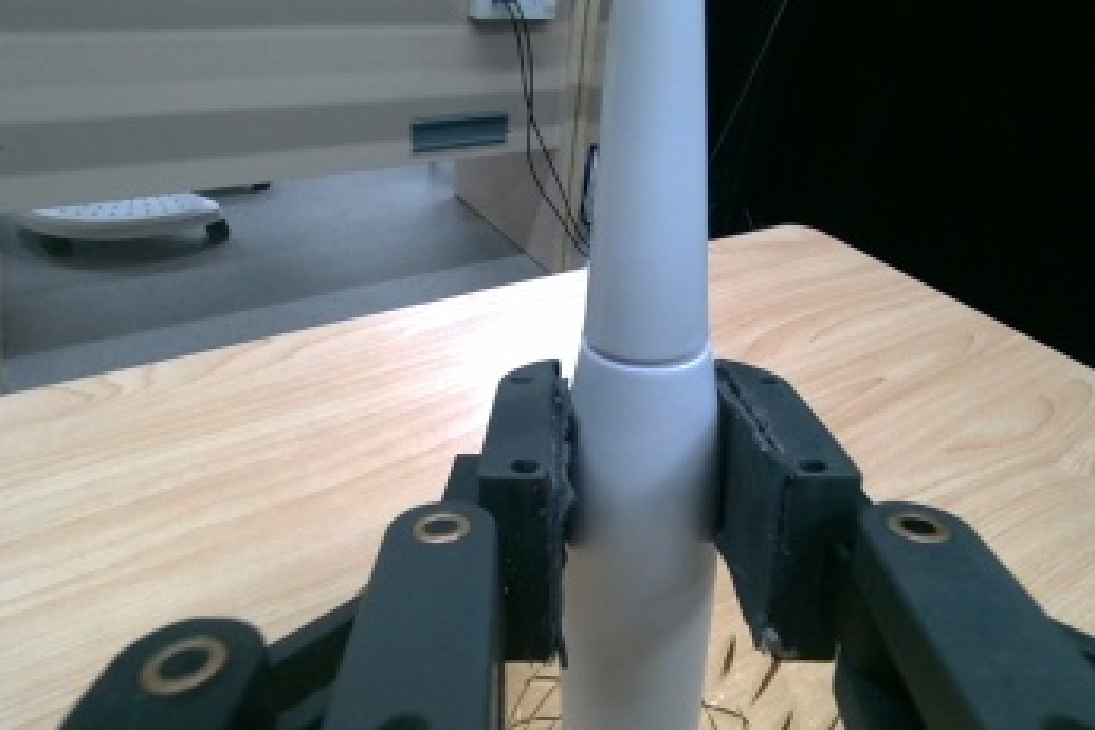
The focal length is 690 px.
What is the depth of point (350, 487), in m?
0.29
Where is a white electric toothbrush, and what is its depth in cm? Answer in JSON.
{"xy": [645, 407], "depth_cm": 9.1}
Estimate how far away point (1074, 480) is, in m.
0.33
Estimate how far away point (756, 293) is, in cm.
46.2
